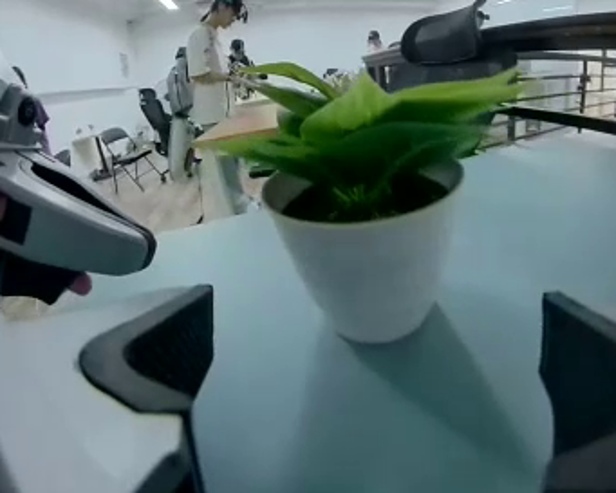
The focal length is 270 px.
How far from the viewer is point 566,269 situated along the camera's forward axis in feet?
0.51

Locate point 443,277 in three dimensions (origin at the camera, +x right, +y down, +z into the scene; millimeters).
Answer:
(100, 27, 194)

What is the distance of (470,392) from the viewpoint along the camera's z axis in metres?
0.12

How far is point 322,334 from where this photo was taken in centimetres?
18.4

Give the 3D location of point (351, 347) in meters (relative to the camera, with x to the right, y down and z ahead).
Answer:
(0.025, 0.063, 0.171)

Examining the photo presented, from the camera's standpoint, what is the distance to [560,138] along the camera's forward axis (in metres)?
0.35

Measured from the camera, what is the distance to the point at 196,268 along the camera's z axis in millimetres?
277

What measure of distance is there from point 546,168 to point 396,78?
0.68m

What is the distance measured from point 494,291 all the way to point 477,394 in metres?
0.08

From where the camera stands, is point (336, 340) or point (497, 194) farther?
point (497, 194)

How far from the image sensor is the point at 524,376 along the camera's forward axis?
0.12 metres

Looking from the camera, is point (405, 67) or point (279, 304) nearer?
point (279, 304)

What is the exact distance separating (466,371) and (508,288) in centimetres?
7.3

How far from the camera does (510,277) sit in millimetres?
173

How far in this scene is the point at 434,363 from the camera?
0.15m

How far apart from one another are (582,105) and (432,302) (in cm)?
348.9

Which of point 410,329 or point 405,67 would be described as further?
point 405,67
